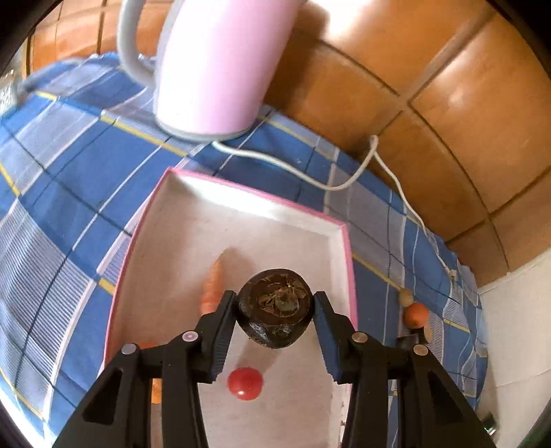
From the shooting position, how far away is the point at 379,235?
0.29m

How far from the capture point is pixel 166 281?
0.465 ft

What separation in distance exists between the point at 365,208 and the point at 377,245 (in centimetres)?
6.1

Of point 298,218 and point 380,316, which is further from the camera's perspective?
point 380,316

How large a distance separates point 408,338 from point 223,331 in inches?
9.58

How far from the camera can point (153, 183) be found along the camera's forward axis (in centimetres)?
17.4

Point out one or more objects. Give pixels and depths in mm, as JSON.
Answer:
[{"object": "pink-rimmed tray", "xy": [262, 203], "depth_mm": 190}, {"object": "dark round fruit", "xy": [276, 307], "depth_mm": 95}]

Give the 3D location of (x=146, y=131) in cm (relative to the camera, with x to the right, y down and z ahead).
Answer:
(-15.1, -12.9, 19.6)

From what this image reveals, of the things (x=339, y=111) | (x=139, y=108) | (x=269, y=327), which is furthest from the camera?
(x=339, y=111)

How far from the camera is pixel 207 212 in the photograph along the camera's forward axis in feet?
0.59

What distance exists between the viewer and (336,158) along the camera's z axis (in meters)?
0.32

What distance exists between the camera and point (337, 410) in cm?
13.6

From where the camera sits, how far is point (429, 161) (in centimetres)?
30.7

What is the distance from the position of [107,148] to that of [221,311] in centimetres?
22.6

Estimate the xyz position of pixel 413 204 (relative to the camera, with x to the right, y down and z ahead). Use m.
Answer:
(0.311, -0.077, 0.395)

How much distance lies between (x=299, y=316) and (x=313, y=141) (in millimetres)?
299

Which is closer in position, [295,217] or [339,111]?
[295,217]

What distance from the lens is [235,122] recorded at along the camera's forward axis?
216mm
